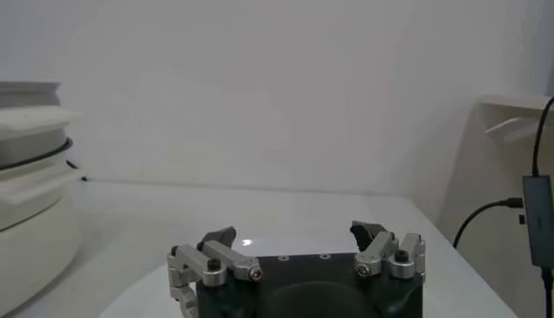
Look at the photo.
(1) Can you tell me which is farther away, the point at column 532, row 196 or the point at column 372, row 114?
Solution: The point at column 372, row 114.
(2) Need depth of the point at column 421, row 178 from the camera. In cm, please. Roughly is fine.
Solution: Approximately 60 centimetres.
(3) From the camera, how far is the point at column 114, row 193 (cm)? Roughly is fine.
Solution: Approximately 60 centimetres.
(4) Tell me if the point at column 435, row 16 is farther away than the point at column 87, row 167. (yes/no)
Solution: No.
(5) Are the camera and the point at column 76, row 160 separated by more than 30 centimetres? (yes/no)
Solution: Yes.
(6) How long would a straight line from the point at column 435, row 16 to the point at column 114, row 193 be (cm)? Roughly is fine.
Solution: Approximately 71 centimetres.
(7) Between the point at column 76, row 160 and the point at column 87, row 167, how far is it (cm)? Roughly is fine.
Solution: Approximately 3 centimetres.
